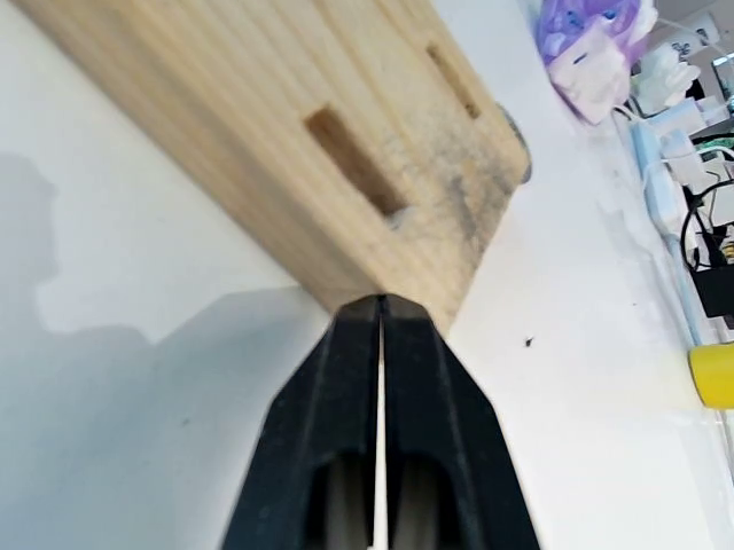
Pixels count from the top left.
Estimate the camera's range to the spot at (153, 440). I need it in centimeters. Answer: 7.4 centimeters.
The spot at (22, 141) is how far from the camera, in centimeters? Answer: 7.4 centimeters.
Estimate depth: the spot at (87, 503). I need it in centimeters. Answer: 6.5 centimeters.
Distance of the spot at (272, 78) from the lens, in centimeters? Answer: 8.7 centimeters.
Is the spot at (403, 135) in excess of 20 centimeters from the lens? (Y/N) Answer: N.
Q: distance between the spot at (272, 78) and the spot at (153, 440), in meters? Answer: 0.089 meters.
